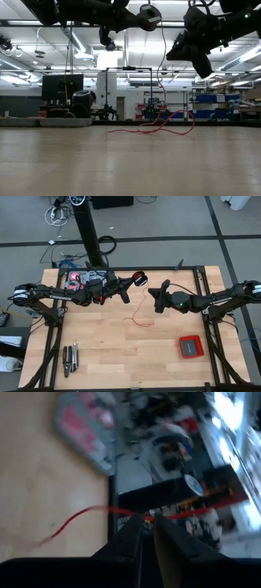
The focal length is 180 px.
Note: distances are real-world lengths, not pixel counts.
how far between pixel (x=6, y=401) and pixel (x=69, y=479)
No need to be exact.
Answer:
Approx. 16 cm
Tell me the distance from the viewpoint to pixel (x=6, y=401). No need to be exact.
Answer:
Approx. 27 cm
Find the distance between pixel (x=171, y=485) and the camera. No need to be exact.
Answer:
Approx. 93 cm
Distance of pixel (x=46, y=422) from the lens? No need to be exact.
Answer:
Approx. 34 cm
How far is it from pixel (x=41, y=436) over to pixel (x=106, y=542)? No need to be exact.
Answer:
Approx. 26 cm
